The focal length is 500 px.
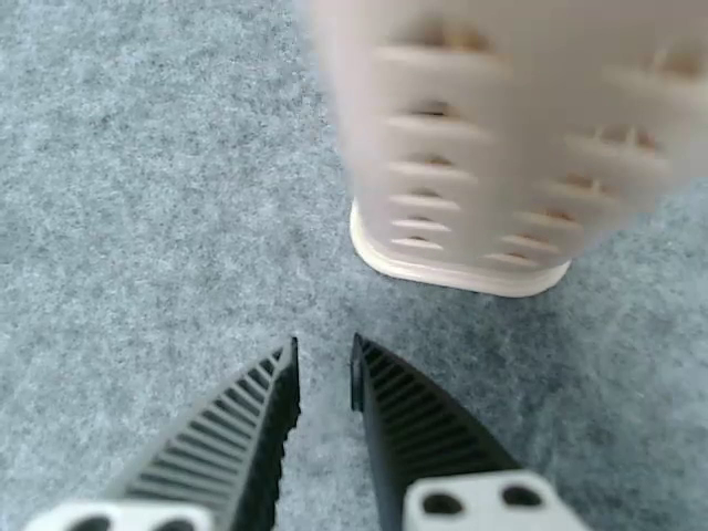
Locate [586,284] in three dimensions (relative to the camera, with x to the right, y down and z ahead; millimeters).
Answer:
(72, 8, 148)

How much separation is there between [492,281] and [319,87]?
8.2 cm

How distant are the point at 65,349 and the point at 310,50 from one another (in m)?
0.119

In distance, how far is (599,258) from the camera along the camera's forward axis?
0.150 m

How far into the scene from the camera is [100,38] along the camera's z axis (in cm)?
16.7

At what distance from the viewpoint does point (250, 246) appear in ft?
0.503

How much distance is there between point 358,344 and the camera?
0.120m

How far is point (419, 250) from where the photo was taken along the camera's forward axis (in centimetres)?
13.4

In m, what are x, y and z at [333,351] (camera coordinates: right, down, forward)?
(-0.003, 0.027, 0.147)

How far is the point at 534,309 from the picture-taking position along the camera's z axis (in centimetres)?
14.8

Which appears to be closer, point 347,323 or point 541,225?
point 541,225

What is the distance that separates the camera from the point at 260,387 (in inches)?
4.00

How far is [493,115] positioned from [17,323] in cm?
14.8

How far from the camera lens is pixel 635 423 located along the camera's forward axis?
0.465 feet

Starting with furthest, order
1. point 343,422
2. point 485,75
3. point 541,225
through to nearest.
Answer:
point 343,422 → point 541,225 → point 485,75

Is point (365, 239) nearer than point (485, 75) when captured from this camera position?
No

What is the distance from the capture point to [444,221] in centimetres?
11.2

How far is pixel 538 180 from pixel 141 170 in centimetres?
12.2

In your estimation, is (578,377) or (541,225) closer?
(541,225)

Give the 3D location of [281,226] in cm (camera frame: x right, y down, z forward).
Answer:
(-1.9, -1.0, 15.4)

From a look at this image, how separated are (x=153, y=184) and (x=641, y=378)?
0.156 metres

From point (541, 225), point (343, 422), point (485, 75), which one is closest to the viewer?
point (485, 75)
